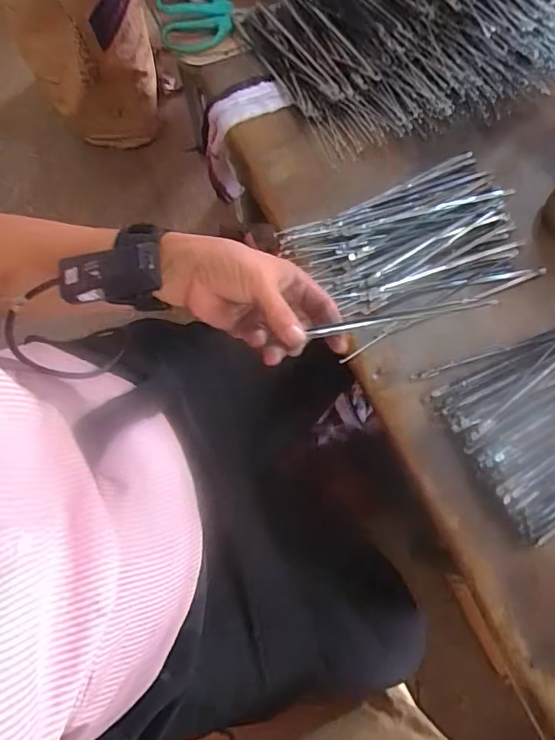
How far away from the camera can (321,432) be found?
104.0cm

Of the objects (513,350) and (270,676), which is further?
(270,676)

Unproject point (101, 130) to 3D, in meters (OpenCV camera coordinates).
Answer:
(-0.416, -0.575, 1.187)

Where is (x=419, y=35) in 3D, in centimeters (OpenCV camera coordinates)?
(15.2, -36.0, 50.4)

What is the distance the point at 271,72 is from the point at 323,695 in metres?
0.695

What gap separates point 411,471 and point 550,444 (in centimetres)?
12.2

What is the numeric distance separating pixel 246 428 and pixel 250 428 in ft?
0.043

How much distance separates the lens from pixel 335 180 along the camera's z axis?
54.3 cm

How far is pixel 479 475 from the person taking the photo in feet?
1.441

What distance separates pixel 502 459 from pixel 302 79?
45.0 cm

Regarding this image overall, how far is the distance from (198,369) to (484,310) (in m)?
0.314

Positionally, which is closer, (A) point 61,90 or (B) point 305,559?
(B) point 305,559

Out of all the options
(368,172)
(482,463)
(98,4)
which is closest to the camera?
(482,463)

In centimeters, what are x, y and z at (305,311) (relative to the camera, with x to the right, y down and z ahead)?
(2.3, -4.8, 39.9)

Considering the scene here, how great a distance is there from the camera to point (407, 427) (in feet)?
1.541

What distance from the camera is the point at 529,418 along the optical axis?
1.489 ft

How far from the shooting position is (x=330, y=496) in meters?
0.938

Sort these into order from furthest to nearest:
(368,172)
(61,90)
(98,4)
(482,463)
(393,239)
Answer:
(61,90)
(98,4)
(368,172)
(393,239)
(482,463)

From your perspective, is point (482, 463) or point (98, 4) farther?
point (98, 4)

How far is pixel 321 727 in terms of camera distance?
0.639 meters

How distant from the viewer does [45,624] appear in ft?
1.014

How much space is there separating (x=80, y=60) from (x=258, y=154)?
679 millimetres

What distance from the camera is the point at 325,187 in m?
0.543
